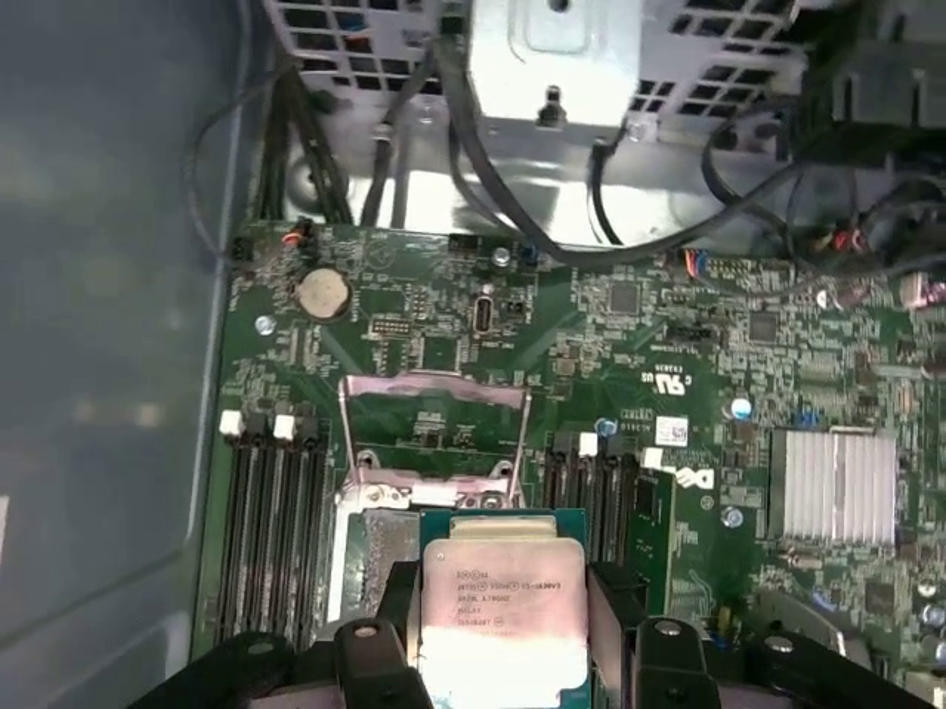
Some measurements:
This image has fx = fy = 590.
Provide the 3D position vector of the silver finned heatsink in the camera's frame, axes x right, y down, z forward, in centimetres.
(14.2, 5.2, 22.7)

